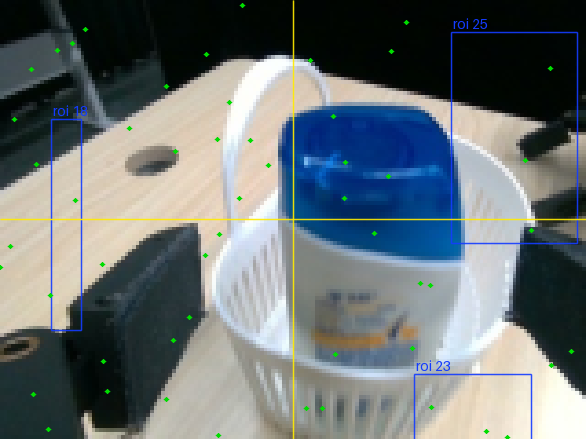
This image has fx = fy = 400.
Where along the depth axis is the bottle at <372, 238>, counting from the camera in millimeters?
97 mm

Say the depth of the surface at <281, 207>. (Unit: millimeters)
106 mm

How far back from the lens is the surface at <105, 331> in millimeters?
67 mm

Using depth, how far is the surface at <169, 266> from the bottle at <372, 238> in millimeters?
47 mm

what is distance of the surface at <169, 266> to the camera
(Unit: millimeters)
84 mm

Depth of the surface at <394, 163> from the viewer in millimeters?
89 mm

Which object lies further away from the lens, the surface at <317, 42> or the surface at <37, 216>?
The surface at <317, 42>

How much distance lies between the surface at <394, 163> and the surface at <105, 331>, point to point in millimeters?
66 mm

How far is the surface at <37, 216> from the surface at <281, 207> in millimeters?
307 mm

